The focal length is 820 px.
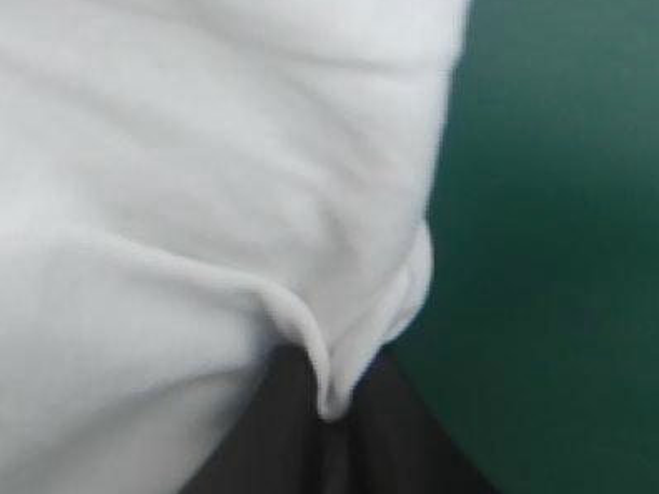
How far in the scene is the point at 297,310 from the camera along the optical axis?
118mm

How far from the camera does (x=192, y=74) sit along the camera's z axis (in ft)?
0.356

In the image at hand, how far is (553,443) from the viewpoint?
5.20 inches

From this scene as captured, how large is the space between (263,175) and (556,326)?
0.049 m

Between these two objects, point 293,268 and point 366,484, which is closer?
point 366,484

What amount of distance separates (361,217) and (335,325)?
0.016 metres

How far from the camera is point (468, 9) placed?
105 mm

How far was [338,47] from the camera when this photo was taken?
0.340ft

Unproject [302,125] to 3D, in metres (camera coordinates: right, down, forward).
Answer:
(-0.004, -0.016, 0.110)

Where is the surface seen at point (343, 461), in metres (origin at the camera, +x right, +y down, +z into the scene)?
(0.002, 0.029, 0.115)

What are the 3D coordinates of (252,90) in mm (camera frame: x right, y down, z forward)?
(-10, -21, 108)

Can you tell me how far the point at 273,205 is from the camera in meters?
0.114

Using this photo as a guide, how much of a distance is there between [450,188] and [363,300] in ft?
0.065

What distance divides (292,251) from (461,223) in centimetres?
2.5

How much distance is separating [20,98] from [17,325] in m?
0.032

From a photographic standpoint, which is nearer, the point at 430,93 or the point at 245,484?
the point at 245,484

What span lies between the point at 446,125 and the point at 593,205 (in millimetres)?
24

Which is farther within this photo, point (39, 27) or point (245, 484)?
point (39, 27)

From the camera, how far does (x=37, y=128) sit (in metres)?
0.113

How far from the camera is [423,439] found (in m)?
0.092

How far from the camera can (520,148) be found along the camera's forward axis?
0.369ft
